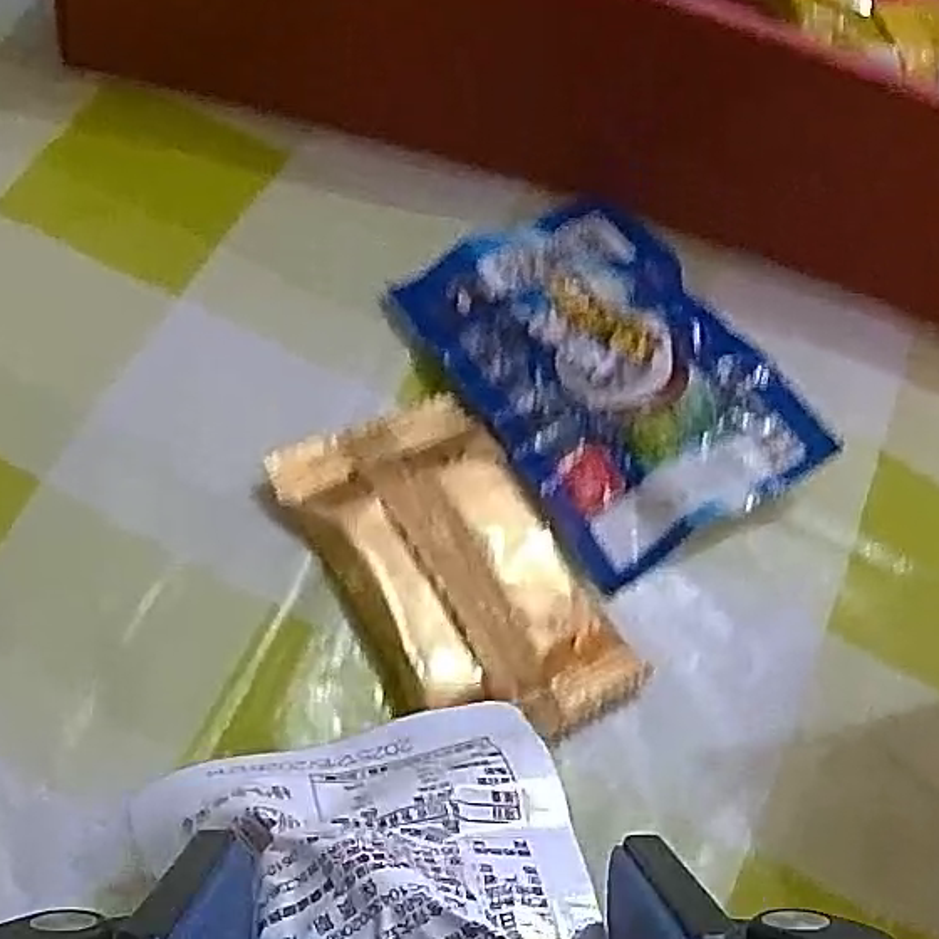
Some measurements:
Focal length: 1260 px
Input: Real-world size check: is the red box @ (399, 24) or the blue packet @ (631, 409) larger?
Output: the red box
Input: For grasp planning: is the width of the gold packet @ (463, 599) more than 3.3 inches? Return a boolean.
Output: false
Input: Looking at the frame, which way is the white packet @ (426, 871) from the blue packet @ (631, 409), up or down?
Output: down
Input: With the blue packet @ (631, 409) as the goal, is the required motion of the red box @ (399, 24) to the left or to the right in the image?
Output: right
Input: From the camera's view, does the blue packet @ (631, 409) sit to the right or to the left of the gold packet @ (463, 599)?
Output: right
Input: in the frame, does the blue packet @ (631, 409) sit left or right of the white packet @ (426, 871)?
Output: right
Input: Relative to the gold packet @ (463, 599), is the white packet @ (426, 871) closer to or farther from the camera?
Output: closer
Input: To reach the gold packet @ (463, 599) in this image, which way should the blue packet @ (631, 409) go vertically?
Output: down
